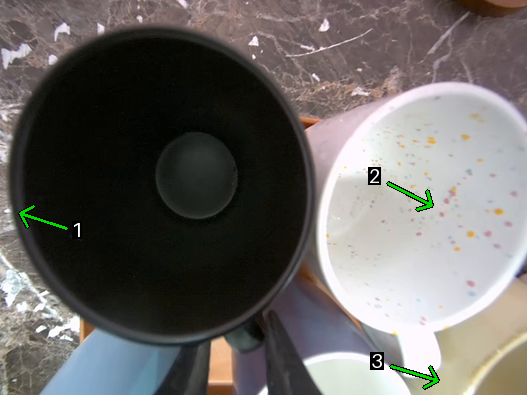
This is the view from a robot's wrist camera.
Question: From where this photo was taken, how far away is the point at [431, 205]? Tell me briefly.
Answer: Depth: 129 mm.

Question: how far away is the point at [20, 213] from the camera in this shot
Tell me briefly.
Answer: Somewhere near 53 mm.

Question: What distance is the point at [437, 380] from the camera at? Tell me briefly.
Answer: About 127 mm from the camera.

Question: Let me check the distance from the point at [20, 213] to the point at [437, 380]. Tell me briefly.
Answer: Straight line: 192 mm.

